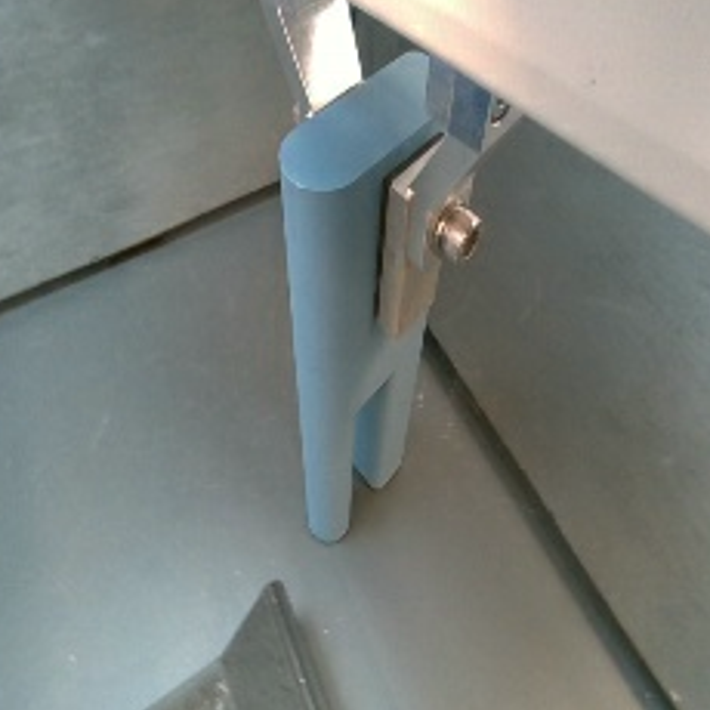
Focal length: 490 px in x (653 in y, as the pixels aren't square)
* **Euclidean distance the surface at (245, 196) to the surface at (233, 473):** 157 millimeters
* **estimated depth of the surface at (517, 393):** 236 millimeters
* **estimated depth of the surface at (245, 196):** 332 millimeters
